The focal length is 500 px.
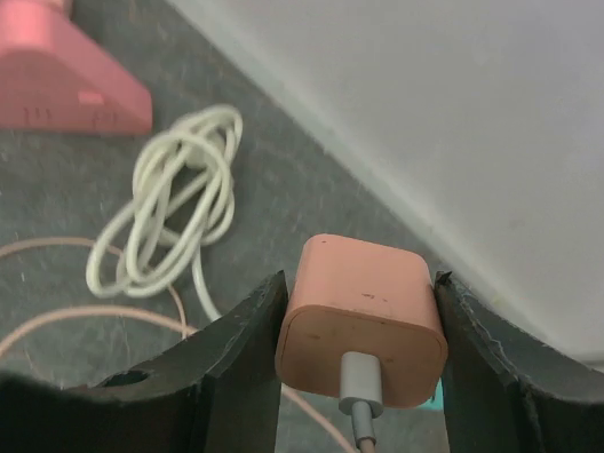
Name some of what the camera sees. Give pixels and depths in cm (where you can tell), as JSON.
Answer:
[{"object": "salmon-pink square charger plug", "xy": [364, 336], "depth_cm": 12.0}, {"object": "grey cable", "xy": [360, 392]}, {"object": "coiled white cord", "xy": [166, 208]}]

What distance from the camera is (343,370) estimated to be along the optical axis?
0.118 metres

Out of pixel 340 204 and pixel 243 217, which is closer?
pixel 243 217

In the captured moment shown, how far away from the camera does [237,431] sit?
0.086m

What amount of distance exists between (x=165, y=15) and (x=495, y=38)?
0.955 ft

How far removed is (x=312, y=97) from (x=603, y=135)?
0.877 ft

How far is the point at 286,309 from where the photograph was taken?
12.8 centimetres

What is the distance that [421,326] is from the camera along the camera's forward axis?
0.117 m

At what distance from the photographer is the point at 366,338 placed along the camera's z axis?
0.394 feet

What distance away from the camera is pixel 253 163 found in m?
0.454

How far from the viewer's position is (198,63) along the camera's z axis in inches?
18.11

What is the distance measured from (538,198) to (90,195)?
0.369m

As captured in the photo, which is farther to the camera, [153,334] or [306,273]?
[153,334]

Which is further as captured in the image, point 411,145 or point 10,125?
point 411,145

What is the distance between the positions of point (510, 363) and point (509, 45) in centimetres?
32.2

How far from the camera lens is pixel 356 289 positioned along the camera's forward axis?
127 mm

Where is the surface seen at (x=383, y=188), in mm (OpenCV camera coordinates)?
(86, -40, 506)

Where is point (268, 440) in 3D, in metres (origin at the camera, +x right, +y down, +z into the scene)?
(-0.007, 0.048, 0.112)
